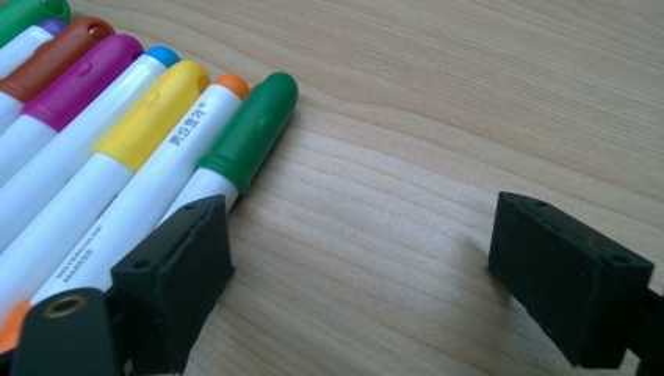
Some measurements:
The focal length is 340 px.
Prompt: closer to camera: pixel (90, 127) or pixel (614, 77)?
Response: The closer one is pixel (90, 127).

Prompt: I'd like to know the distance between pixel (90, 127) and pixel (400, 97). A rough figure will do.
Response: Looks like 11 cm.

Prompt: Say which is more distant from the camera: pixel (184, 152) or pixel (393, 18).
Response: Pixel (393, 18), by depth.

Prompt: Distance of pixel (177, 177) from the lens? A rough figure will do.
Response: Maybe 10 cm.

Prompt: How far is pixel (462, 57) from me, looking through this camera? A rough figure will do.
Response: 15 cm from the camera.

